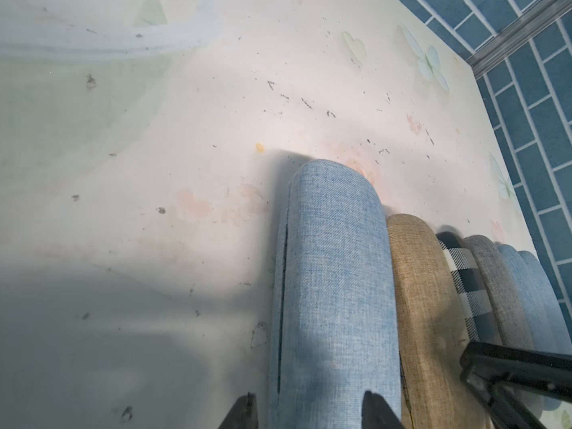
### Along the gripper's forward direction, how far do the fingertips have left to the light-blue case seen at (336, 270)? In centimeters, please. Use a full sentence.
To be level with the light-blue case seen at (336, 270), the gripper must still advance 4.6 cm.

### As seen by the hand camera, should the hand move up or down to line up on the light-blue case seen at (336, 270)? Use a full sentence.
In my own camera frame, to point at the light-blue case seen at (336, 270) I have to go up.

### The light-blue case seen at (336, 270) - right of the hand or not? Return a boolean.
true

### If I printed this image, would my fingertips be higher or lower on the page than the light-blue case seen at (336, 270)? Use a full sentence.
The fingertips are lower in the image.

